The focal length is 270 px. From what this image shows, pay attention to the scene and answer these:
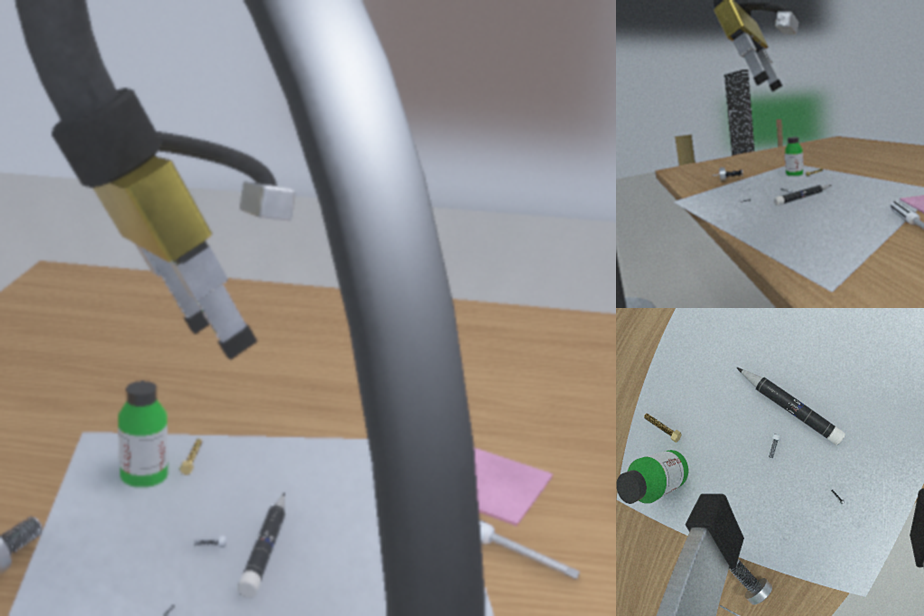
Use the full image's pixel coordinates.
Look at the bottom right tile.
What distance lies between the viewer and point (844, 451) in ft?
1.017

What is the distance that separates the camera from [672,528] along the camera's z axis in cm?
35.6

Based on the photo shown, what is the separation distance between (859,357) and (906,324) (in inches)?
3.04

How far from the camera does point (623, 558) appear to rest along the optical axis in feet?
1.247

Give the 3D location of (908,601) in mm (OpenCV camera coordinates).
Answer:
(766, 834, 1307)

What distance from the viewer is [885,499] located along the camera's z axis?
1.024 feet

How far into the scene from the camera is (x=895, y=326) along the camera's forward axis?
278 mm

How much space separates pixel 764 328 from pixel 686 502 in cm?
23.4

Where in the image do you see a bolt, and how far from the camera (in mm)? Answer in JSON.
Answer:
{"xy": [774, 444], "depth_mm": 314}

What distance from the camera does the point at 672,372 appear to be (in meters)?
0.324

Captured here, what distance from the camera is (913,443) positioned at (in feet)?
0.974

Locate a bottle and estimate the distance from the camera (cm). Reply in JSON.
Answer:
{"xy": [652, 477], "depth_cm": 26.3}

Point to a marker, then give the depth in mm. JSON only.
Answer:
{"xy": [795, 407], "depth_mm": 294}

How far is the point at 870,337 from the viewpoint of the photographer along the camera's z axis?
0.936ft

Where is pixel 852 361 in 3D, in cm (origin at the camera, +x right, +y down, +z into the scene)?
(9.0, -11.9, 29.3)
